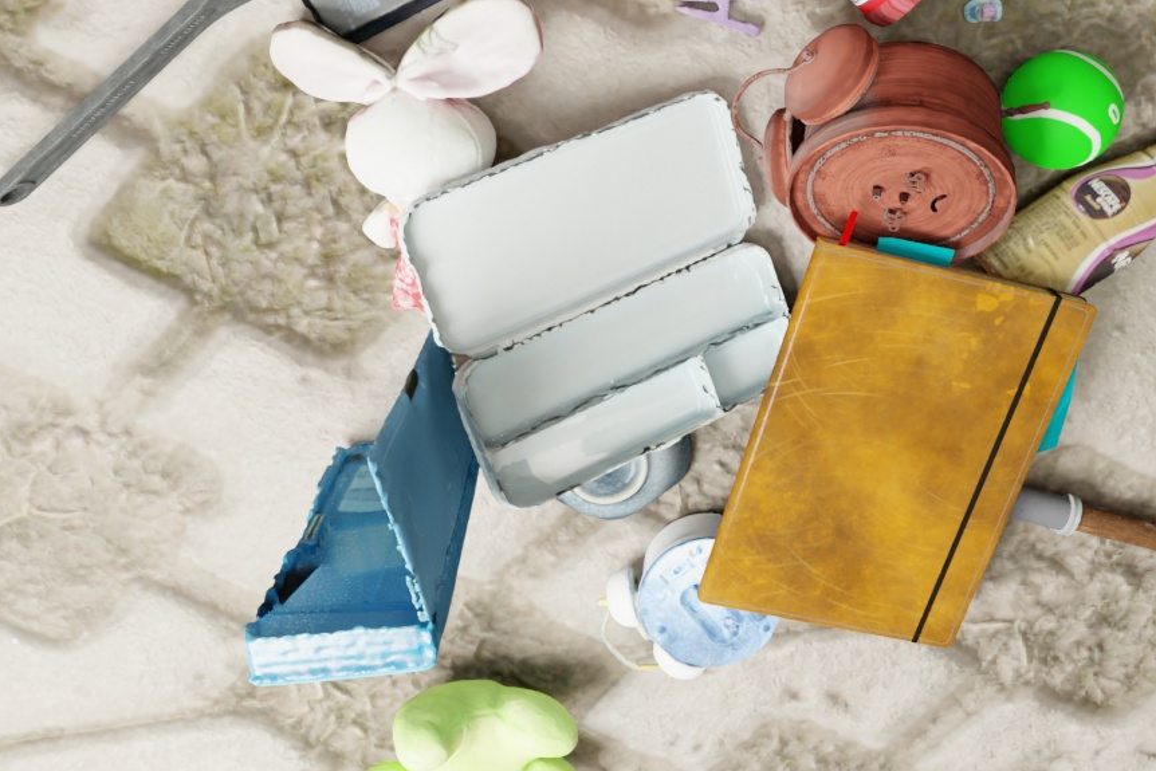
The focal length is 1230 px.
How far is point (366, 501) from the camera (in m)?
0.606
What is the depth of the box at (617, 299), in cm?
68.8
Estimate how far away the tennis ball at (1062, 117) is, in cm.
68.1
